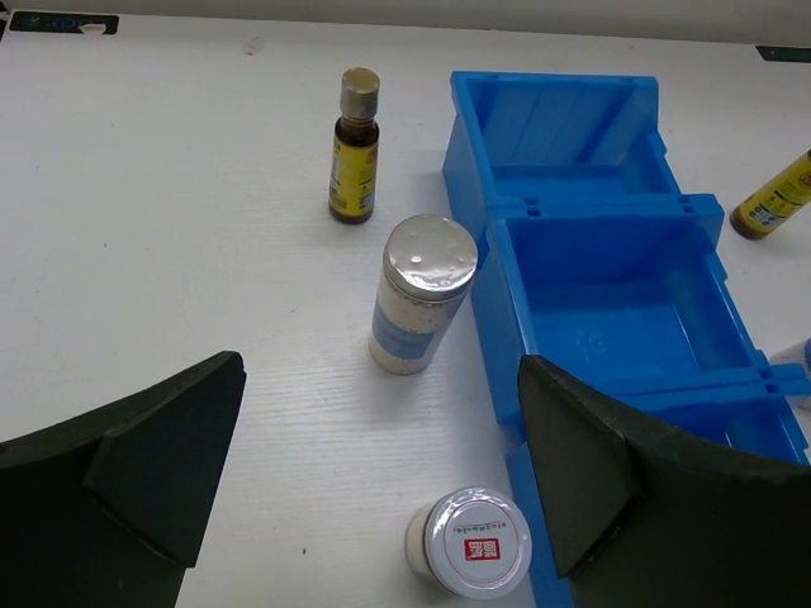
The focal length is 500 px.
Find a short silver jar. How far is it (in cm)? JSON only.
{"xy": [428, 253], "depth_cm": 30.1}
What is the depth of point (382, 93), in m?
0.577
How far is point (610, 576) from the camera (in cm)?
8.5
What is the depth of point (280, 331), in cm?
42.8
